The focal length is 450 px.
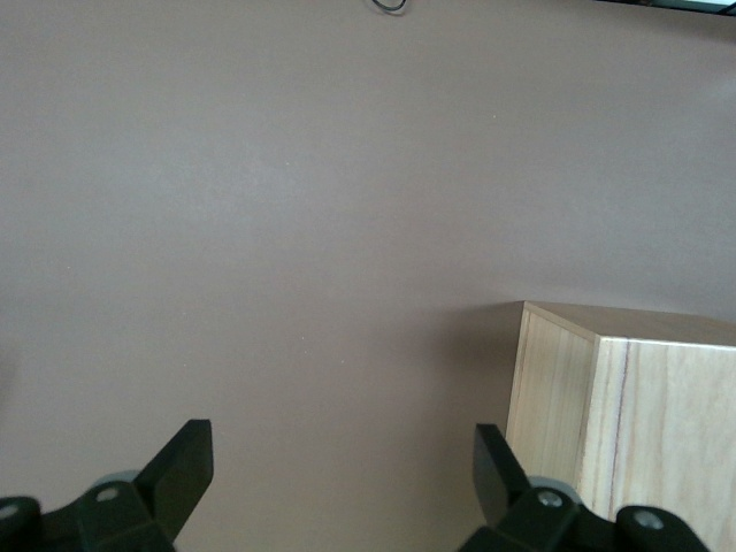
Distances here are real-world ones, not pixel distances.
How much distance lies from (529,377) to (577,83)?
0.407m

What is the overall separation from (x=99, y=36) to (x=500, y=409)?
76.2 cm

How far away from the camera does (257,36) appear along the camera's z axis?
595 millimetres

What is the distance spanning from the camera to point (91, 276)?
2.060 ft

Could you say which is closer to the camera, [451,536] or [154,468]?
[154,468]

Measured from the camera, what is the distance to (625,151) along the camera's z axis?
2.024 feet

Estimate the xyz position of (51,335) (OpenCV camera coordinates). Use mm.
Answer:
(-462, 78, 637)

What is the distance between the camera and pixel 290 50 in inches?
23.54

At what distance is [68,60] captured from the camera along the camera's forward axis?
0.596 meters

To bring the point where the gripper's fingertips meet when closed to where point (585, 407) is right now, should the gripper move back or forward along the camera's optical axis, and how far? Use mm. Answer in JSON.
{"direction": "forward", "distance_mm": 273}

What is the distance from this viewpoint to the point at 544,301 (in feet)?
2.092

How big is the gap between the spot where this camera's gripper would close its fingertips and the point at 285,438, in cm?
53.2

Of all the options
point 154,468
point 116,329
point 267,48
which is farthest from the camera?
point 116,329

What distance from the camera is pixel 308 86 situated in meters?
0.603

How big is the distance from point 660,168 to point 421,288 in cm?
37.5

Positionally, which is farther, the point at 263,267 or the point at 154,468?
the point at 263,267

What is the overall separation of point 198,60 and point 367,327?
1.417ft

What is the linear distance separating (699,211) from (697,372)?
312 millimetres

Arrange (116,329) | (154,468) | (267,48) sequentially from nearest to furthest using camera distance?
(154,468) → (267,48) → (116,329)

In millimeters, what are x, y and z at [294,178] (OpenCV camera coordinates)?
(-106, -141, 616)

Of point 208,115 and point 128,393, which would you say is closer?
point 208,115

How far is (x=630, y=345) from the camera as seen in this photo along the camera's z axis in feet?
1.390

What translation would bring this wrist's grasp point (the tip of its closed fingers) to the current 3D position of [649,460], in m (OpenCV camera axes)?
(0.285, 0.116, 0.272)

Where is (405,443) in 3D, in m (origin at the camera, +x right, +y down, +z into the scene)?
(0.050, 0.240, 0.657)

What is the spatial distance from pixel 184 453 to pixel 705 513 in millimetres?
532

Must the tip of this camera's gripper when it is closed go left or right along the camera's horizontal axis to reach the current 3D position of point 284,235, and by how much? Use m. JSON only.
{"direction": "left", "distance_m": 0.111}

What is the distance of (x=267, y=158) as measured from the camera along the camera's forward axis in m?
0.612
